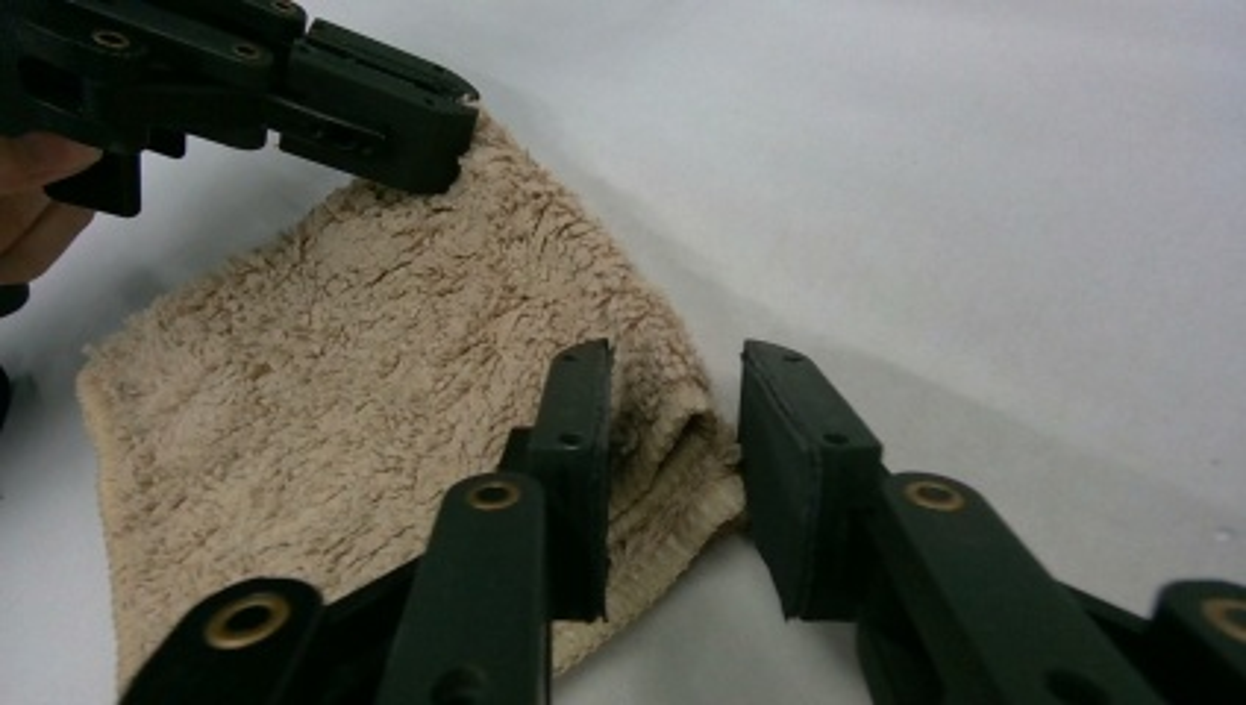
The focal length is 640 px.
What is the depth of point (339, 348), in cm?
14.3
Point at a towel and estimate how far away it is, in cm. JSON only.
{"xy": [365, 386], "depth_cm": 13.0}
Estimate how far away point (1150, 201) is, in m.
0.109
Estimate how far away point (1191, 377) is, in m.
0.095
